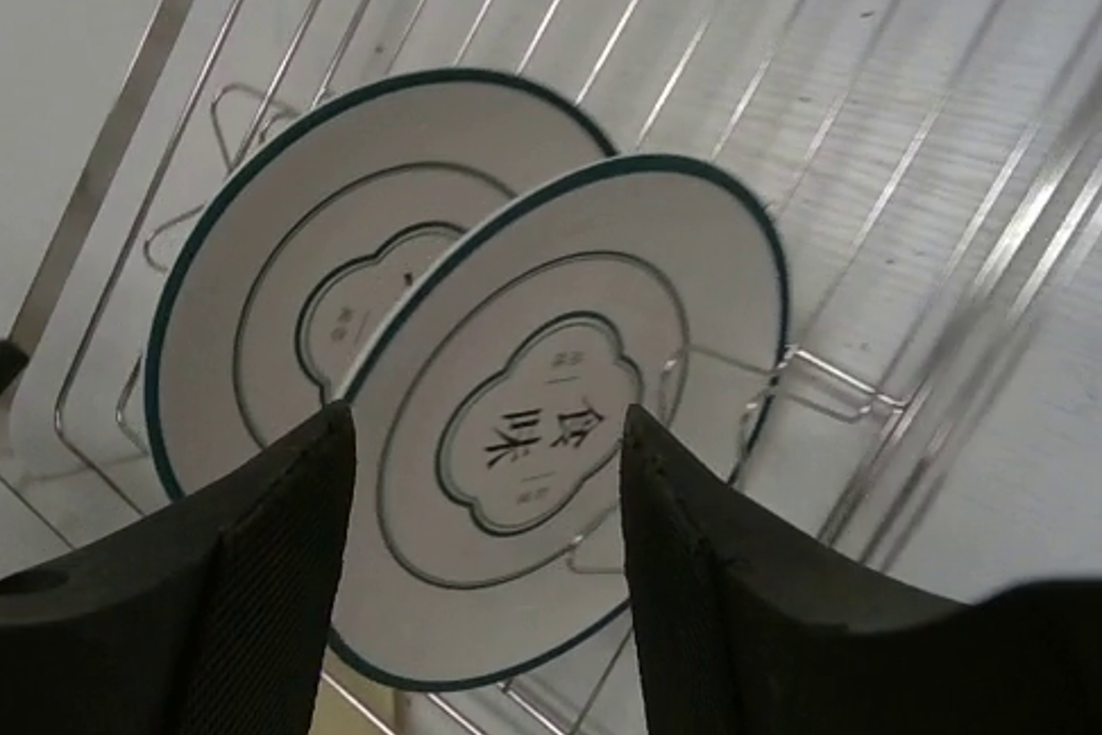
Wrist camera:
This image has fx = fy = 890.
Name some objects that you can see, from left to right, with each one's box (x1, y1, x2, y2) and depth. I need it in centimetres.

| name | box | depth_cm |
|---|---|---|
| white plate | [145, 68, 612, 497] | 25.7 |
| white plate | [331, 154, 789, 690] | 23.6 |

